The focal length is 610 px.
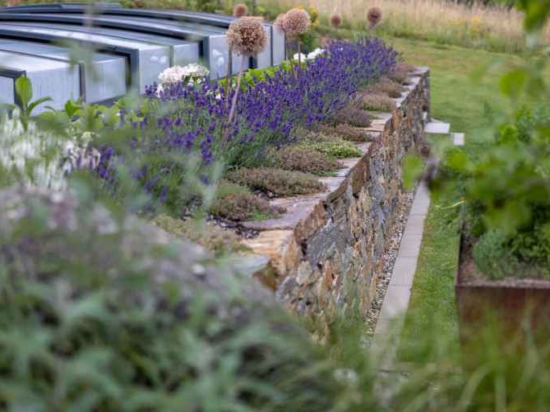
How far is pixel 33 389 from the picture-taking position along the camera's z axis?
1.25m

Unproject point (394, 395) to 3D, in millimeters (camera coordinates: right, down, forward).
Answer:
(297, 472, 1527)

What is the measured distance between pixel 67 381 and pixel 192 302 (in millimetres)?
333

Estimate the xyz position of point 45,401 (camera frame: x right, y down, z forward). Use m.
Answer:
(-0.43, 0.37, 1.15)

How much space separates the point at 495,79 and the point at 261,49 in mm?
11704

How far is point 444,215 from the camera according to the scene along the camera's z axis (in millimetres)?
6232

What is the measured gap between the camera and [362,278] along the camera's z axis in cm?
433

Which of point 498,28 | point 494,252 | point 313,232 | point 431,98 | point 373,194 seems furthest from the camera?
point 498,28

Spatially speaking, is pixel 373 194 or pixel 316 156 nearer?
pixel 316 156

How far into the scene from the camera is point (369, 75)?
7.39 m

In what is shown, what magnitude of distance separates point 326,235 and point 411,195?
4.20 meters

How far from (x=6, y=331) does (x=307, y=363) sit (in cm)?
69

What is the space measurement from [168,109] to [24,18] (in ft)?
15.0

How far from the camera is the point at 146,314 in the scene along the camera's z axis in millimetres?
1234

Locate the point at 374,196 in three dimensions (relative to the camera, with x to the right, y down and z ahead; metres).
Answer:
(0.81, -0.08, 5.01)

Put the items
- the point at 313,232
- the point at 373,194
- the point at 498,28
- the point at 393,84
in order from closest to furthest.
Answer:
the point at 313,232
the point at 373,194
the point at 393,84
the point at 498,28

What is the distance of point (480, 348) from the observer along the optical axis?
1557 mm

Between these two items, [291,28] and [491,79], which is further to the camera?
[491,79]

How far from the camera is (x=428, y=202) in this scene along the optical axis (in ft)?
22.8

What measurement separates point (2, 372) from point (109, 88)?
3913 millimetres

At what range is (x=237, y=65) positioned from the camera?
7487 mm

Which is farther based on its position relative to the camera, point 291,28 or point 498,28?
point 498,28

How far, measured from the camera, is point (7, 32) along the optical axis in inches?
217
